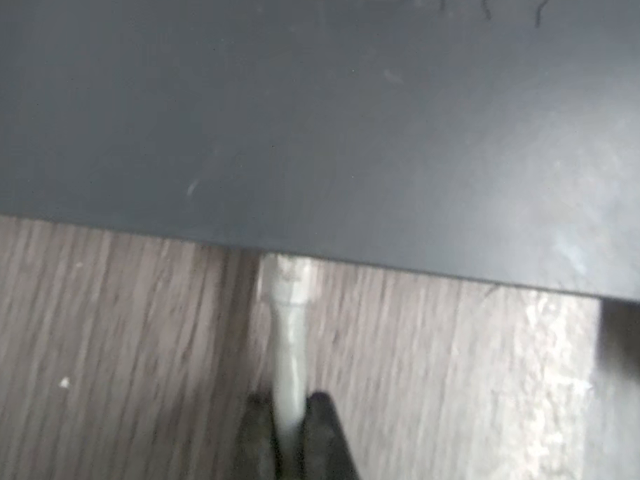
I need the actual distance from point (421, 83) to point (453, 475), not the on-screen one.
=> 0.08 m
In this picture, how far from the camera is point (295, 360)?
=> 0.09 m
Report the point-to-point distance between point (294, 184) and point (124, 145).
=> 0.03 m
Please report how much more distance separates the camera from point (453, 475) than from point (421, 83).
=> 0.02 m
